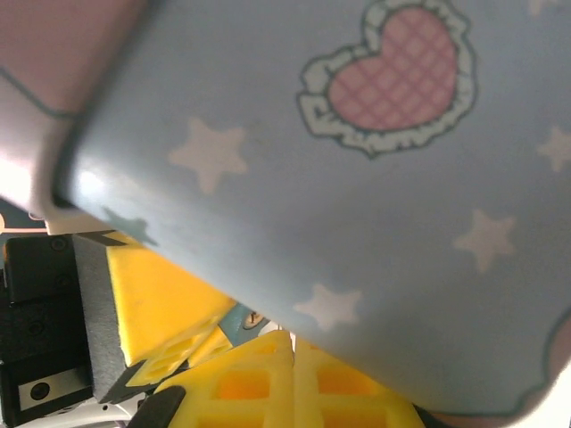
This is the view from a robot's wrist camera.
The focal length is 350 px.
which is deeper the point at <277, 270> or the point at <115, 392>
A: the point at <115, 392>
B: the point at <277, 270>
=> A
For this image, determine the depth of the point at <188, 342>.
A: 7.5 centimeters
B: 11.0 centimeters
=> B
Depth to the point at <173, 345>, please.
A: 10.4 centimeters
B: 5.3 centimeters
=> A
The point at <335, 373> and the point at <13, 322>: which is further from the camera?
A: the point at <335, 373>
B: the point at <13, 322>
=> B
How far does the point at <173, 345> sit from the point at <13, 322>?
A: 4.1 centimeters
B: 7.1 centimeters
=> B
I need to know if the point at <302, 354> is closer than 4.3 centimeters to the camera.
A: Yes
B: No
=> B
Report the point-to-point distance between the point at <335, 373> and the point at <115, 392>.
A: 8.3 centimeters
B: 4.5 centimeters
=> A
